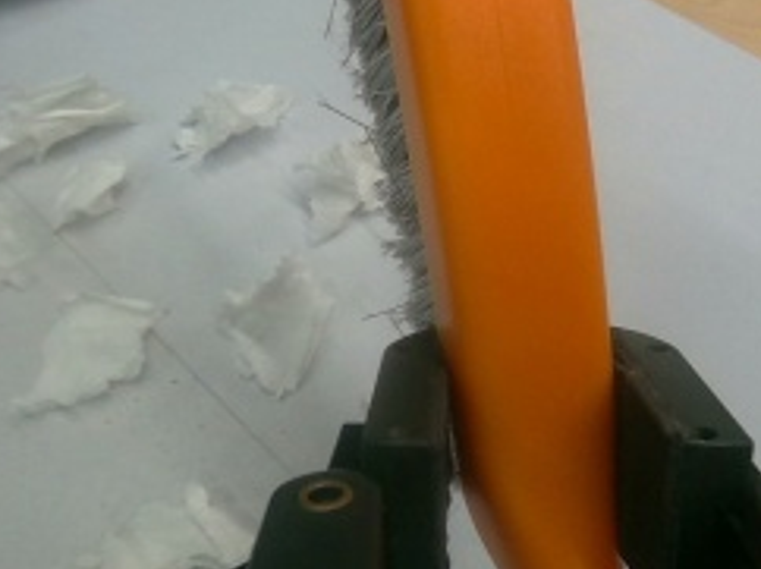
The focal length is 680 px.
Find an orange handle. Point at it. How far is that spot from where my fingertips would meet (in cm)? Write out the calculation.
Where the fingertips would meet: at (517, 401), depth ≈ 11.2 cm
Orange handle: at (476, 23), depth ≈ 8.0 cm
Ahead = object depth - fingertip depth = 8.0 - 11.2 = -3.2 cm
Right of the fingertips ≈ -0.7 cm
Down from the fingertips ≈ -4.7 cm
Distance = √(ahead² + right² + down²) = √((-3.2)² + (-0.7)² + (-4.7)²) = 5.7 cm
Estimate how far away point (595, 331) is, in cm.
8.9
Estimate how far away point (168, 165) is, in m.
0.288
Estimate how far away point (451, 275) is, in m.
0.088
